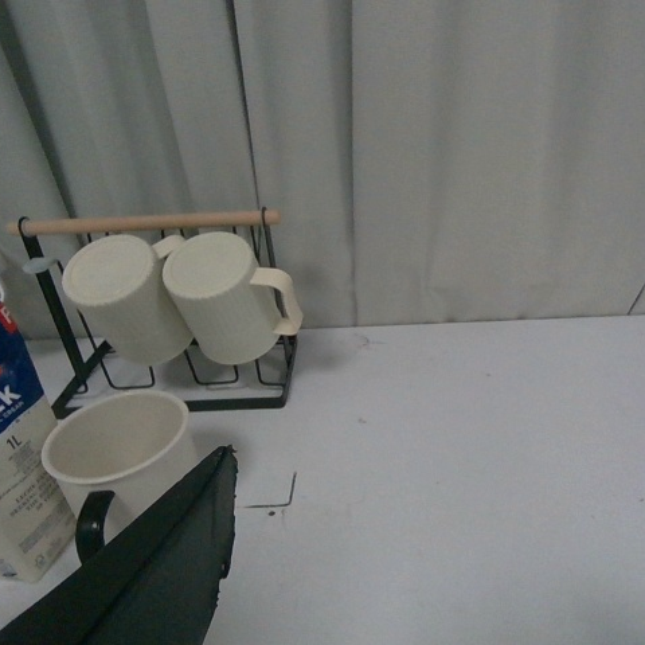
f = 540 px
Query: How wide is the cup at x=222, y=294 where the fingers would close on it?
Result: About 8.3 cm
